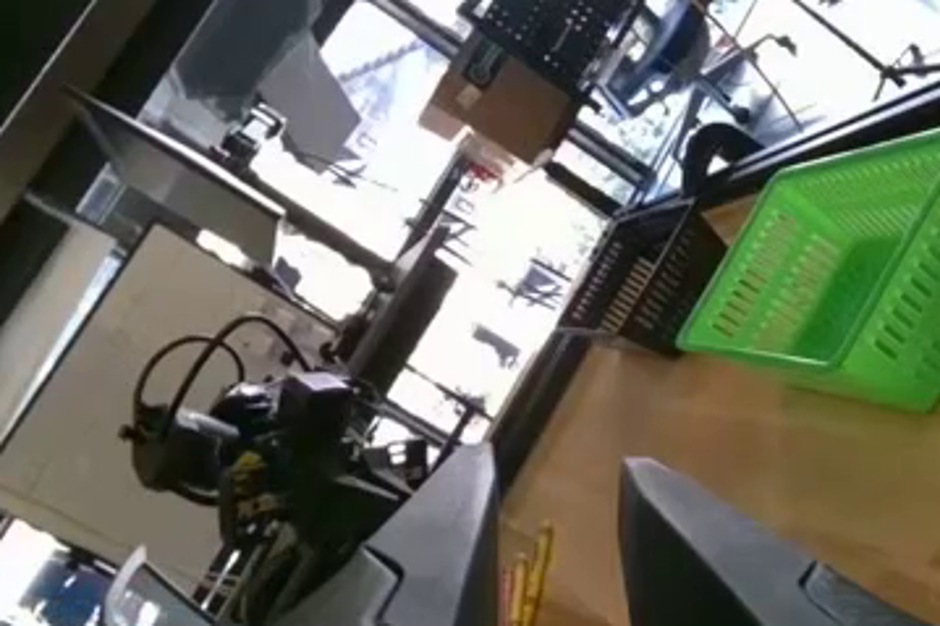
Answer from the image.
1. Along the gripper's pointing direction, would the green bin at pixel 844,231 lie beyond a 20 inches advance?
No.
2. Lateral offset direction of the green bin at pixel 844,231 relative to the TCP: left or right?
Right, no doubt.
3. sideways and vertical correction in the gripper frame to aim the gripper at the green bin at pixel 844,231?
It's 6.8 inches right and 1.9 inches down.
